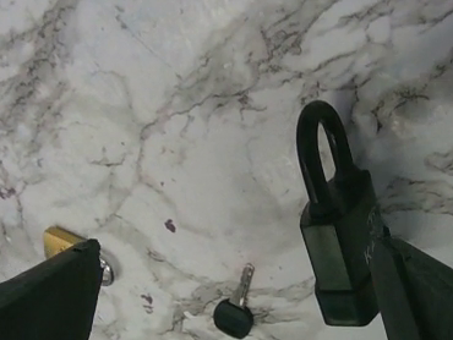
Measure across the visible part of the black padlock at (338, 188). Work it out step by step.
Real size ≈ 8.9 cm
Opposite edges: (335, 111), (344, 326)
Size in pixels = sqrt((344 - 335)^2 + (326 - 111)^2) = 215 px
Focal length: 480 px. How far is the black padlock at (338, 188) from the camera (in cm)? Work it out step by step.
Distance = focal length * real size / size in pixels = 480 * 8.9 / 215 = 19.9 cm
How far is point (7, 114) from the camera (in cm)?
30.7
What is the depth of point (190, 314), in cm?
33.5
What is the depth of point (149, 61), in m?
0.24
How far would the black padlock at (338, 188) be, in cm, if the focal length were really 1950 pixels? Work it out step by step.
Distance = focal length * real size / size in pixels = 1950 * 8.9 / 215 = 80.7 cm
